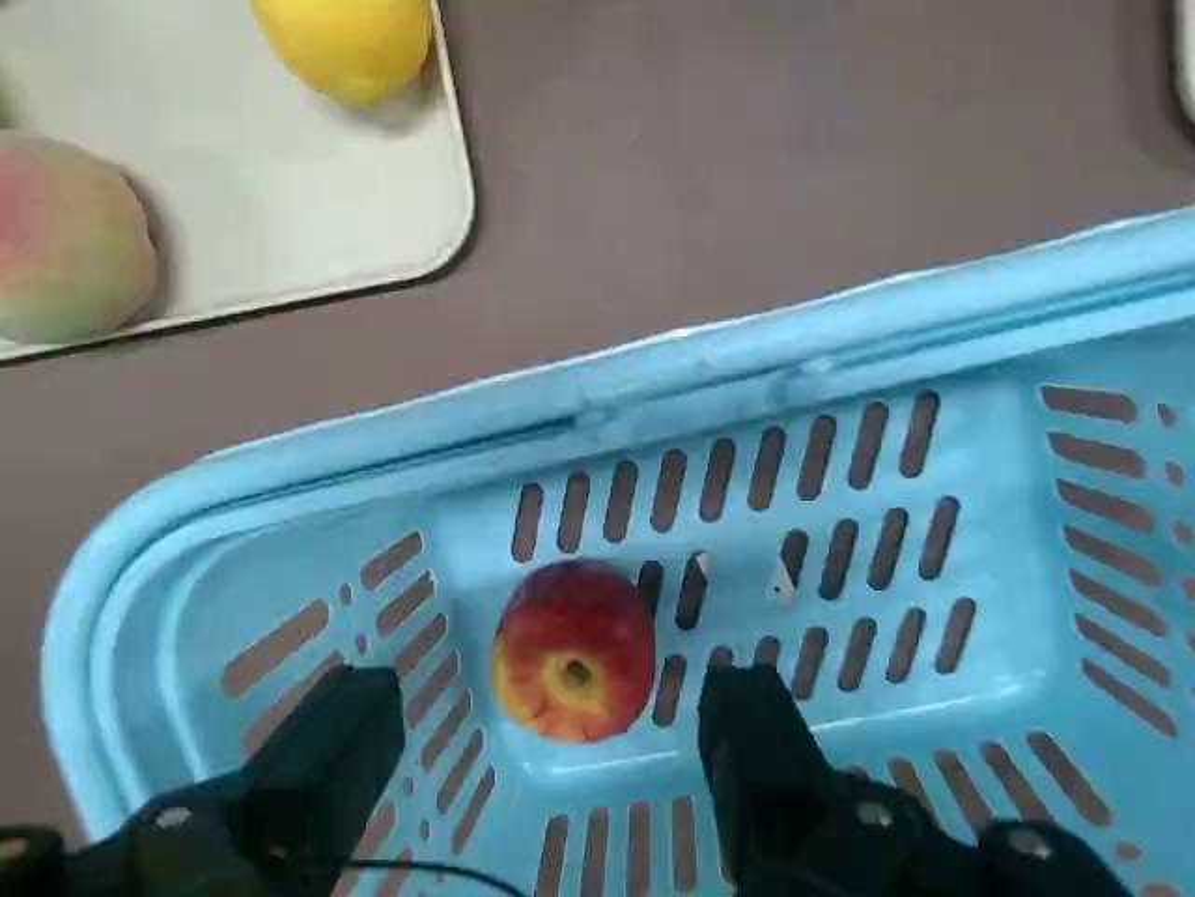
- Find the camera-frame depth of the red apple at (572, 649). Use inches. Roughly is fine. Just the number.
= 11
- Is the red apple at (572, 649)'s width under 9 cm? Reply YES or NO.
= YES
